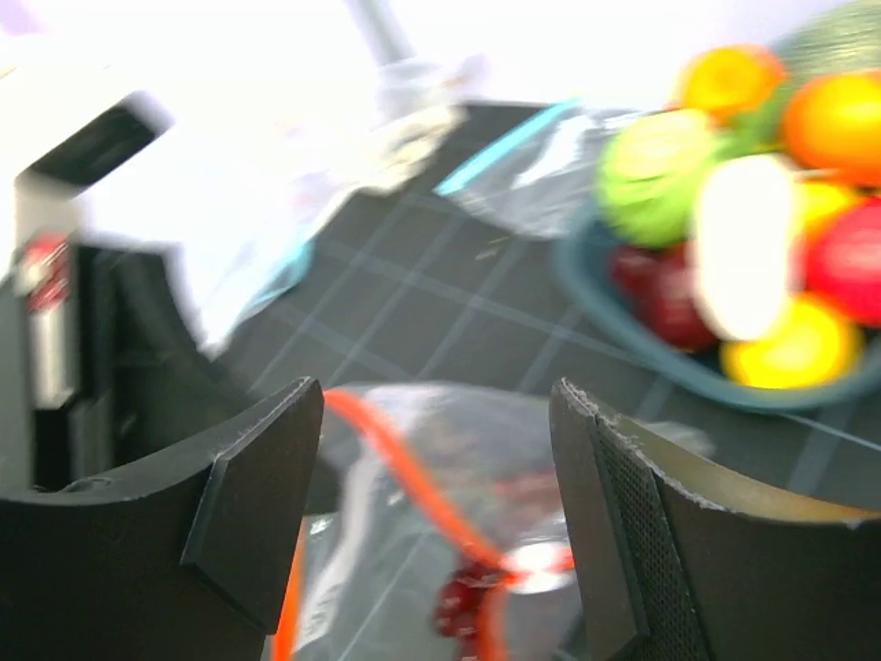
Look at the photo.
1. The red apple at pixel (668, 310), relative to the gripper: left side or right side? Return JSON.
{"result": "right"}
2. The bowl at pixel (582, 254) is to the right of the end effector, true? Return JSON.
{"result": true}
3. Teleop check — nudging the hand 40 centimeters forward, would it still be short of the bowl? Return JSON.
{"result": false}
